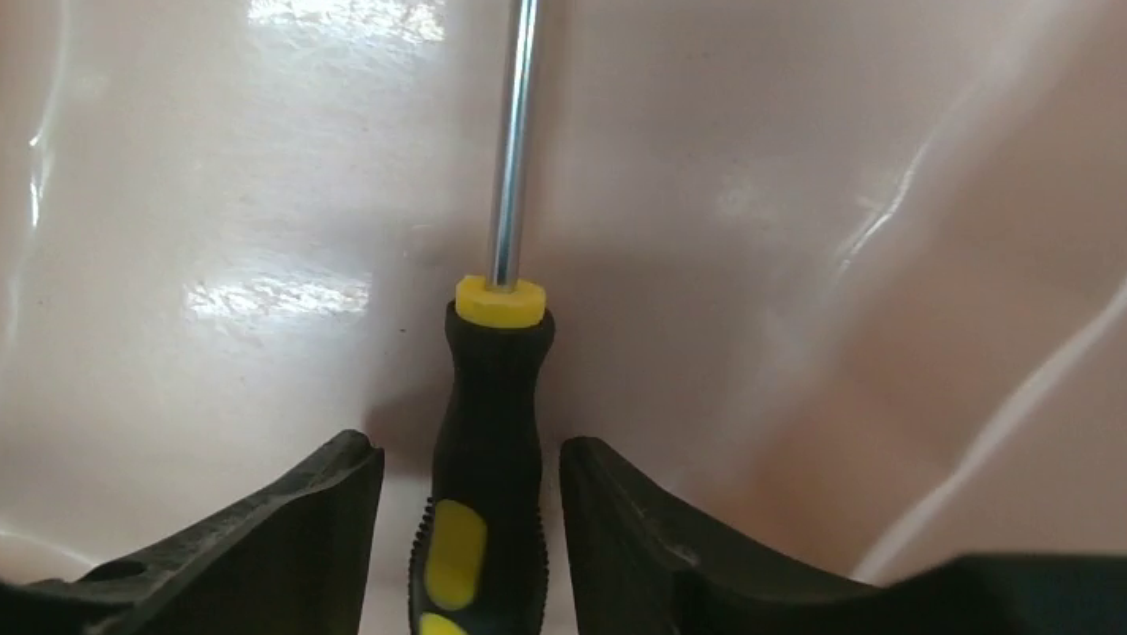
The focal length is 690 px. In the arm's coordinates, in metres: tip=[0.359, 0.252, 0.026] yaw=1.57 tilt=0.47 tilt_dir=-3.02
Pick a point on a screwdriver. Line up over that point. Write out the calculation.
Screwdriver: pixel (478, 550)
Where the gripper would land: (469, 448)
Gap right in the picture ≈ 0.003 m
Gap up in the picture ≈ -0.008 m
Picture right, in the arm's axes = (cos(yaw), sin(yaw)) = (cos(1.57), sin(1.57)) = (0.001, 1.000)
Picture up, in the arm's axes = (-sin(yaw), cos(yaw)) = (-1.000, 0.001)
Move = gap right × picture right + gap up × picture up = 0.003 × (0.001, 1.000) + (-0.008) × (-1.000, 0.001) = (0.008, 0.003) m
New position = tip + move = (0.359, 0.252) + (0.008, 0.003) = (0.367, 0.255) m
Distance to move = √(0.008² + 0.003²) = 0.009 m
Lined up already (within 0.02 m)? 0.009 < 0.02, so yes
